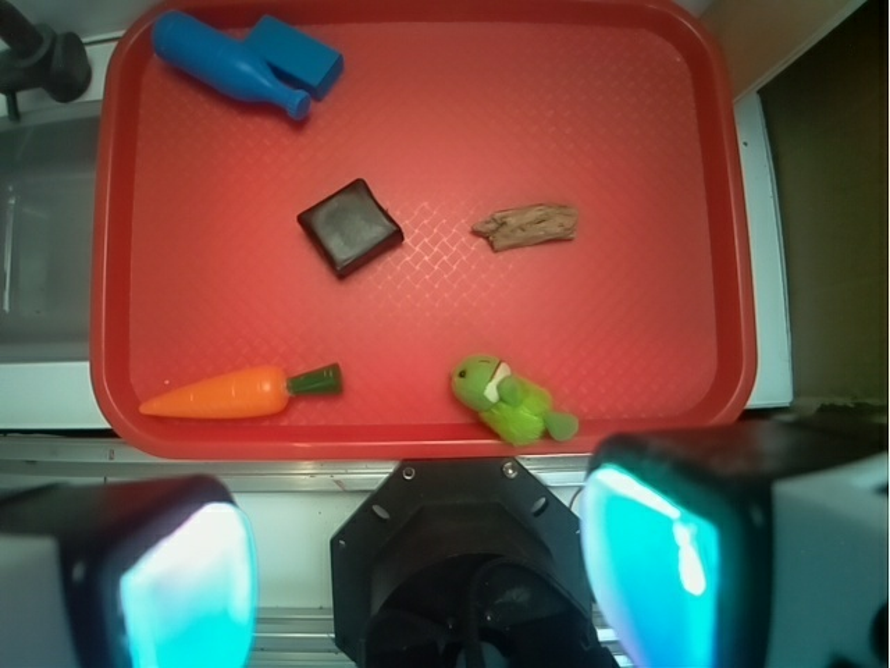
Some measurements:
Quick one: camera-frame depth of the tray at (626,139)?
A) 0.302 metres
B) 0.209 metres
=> A
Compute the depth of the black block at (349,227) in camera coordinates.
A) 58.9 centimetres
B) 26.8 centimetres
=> B
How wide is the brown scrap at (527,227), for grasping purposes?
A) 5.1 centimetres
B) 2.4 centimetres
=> B
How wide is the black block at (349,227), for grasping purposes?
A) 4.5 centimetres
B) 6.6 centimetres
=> A
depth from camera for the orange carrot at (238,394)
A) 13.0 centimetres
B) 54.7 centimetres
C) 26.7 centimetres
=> C
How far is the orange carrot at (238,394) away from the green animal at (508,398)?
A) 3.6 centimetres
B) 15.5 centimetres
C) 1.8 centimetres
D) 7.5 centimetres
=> B
